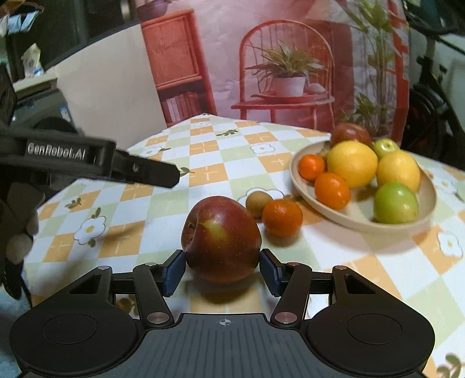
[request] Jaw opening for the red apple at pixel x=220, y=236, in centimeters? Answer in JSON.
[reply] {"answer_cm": 4.8}
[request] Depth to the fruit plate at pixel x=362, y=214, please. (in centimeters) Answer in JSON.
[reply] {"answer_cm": 19.5}
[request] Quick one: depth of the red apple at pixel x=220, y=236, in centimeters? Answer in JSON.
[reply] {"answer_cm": 12.2}
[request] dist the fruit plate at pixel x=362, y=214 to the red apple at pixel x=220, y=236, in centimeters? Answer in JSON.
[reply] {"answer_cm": 16.6}
